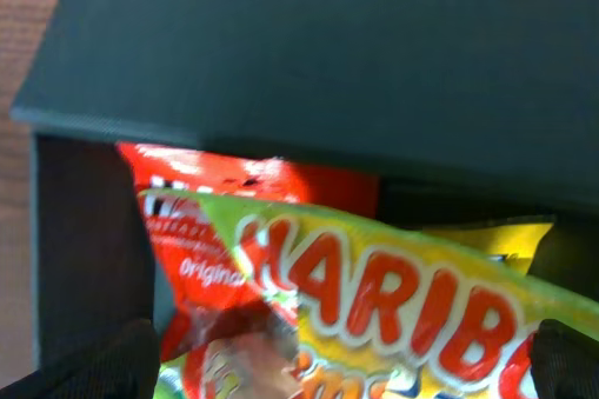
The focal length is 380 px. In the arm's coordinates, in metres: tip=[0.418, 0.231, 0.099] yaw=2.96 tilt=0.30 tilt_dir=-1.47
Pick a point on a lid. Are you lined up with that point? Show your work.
Lid: at (492, 95)
Where the gripper would land: (347, 328)
Offset right in the image ≈ 0.043 m
Offset up in the image ≈ 0.067 m
Image right, in the arm's axes = (cos(yaw), sin(yaw)) = (cos(2.96), sin(2.96)) = (-0.984, 0.181)
Image up, in the arm's axes = (-sin(yaw), cos(yaw)) = (-0.181, -0.984)
Move = offset right * image right + offset up * image up = 0.043 * (-0.984, 0.181) + 0.067 * (-0.181, -0.984) = (-0.054, -0.058) m
New position = tip + move = (0.418, 0.231) + (-0.054, -0.058) = (0.364, 0.173) m
Length of the move = sqrt((-0.054)^2 + (-0.058)^2) = 0.079 m
Lined up (within 0.02 m)? 0.079 >= 0.02, so no
